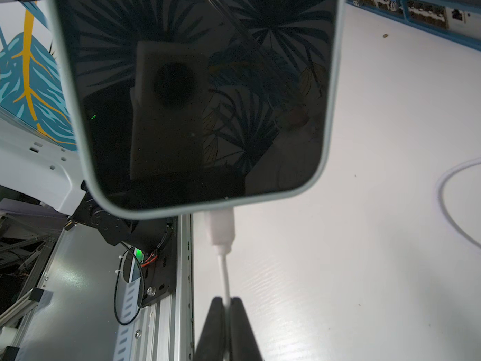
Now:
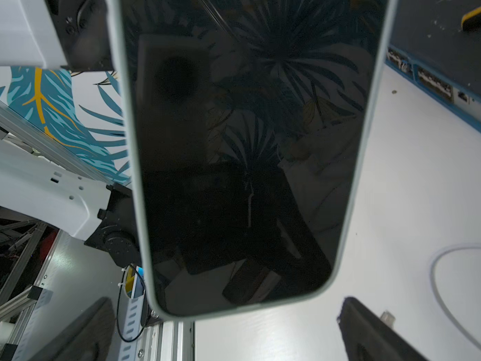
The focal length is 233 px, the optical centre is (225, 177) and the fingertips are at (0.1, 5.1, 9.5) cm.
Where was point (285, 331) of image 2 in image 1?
[286, 286]
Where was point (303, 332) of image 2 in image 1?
[305, 283]
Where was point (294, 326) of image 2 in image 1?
[295, 279]
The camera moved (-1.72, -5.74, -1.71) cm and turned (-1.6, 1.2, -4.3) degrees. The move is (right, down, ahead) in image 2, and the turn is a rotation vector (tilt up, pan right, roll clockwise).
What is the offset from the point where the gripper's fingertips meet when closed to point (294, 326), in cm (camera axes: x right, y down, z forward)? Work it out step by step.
Same point in image 1: (295, 279)
Lens distortion: small, but non-square pixels can throw off triangulation
Depth by eye ≈ 24.5 cm
Right of the camera ≈ 7.3 cm
Down from the camera ≈ 14.6 cm
Offset = (right, down, depth) - fingertips = (7.3, 14.6, 24.5) - (0.1, 5.1, 9.5) = (7.2, 9.5, 15.0) cm
Between the fingers? no
